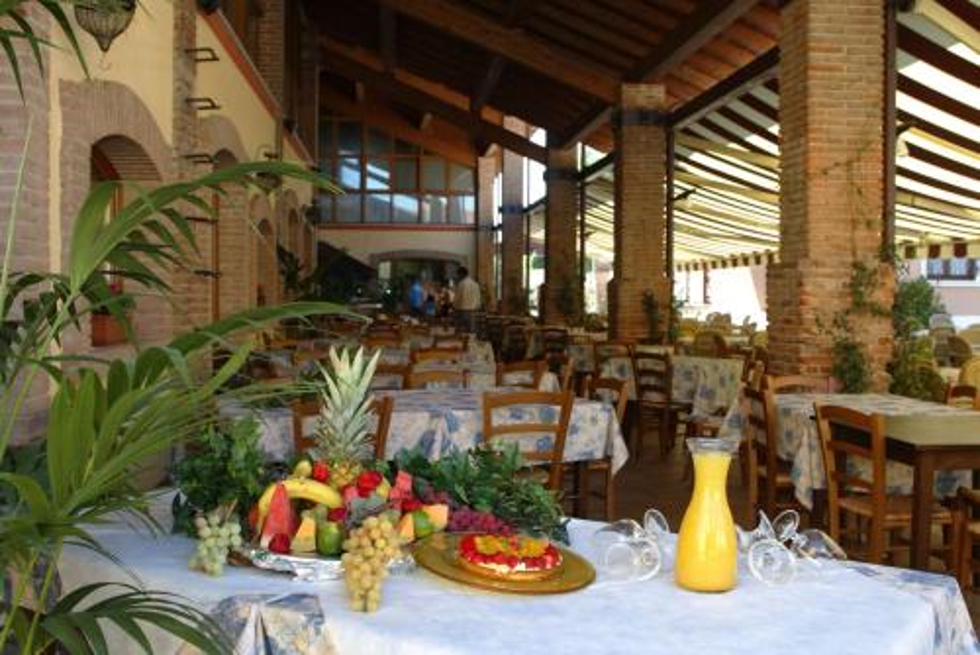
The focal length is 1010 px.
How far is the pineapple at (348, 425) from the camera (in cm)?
196.1
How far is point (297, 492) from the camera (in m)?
1.754
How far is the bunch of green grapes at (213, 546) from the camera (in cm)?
162.9
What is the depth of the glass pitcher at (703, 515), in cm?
159.2
